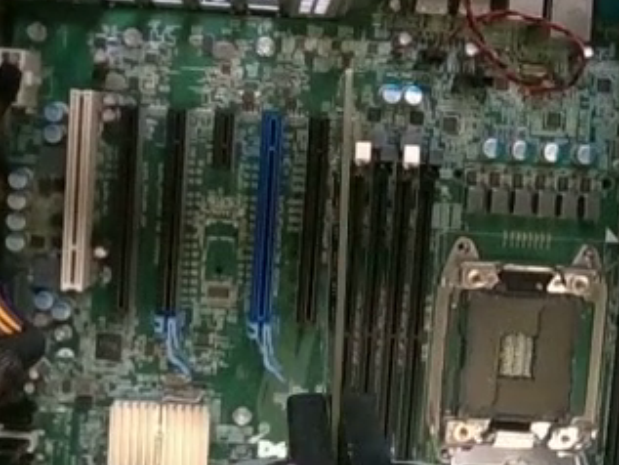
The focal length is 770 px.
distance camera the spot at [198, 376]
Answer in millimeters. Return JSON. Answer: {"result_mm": 344}
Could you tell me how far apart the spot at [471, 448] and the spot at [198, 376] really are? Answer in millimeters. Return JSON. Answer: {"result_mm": 127}
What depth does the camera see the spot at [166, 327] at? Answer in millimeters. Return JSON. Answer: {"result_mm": 335}
